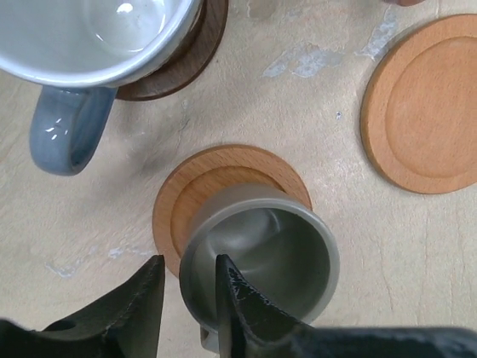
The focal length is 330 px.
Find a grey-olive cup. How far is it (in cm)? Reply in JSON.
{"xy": [281, 246], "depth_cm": 17.8}
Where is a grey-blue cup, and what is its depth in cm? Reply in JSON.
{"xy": [23, 46], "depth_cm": 9.2}
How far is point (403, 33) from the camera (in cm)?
16.6
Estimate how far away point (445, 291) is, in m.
0.211
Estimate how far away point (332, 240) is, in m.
0.133
